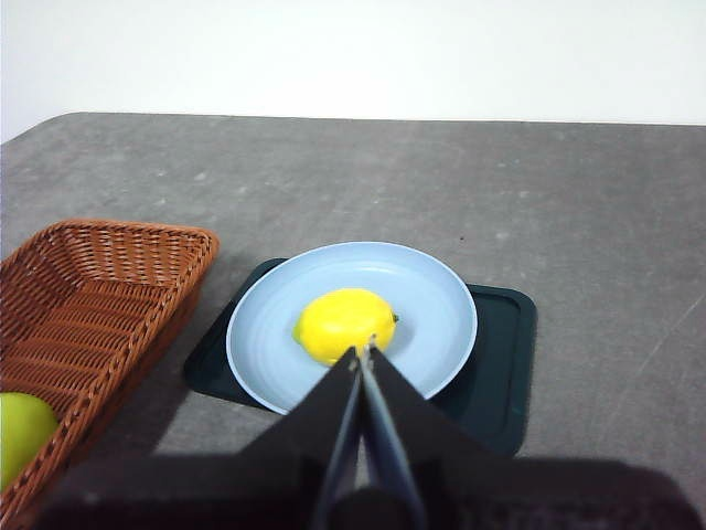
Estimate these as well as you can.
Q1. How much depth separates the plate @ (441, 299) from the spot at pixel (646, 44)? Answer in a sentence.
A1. Compared with the plate @ (441, 299), the spot at pixel (646, 44) is farther from the lens by 19.6 cm.

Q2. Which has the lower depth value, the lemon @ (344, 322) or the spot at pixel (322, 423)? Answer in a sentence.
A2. Out of the lemon @ (344, 322) and the spot at pixel (322, 423), closest to the camera is the spot at pixel (322, 423).

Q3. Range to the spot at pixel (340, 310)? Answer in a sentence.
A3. The spot at pixel (340, 310) lies at roughly 36.3 cm from the camera.

